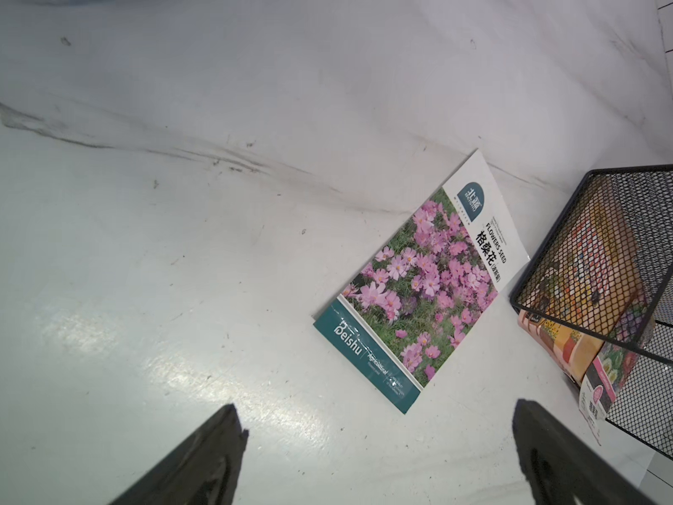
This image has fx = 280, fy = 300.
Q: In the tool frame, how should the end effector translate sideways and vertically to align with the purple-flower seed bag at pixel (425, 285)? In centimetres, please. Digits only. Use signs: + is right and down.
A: 5, 4
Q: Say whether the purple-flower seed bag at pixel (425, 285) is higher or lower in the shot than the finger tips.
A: higher
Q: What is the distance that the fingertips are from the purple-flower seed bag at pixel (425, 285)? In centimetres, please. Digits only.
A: 14
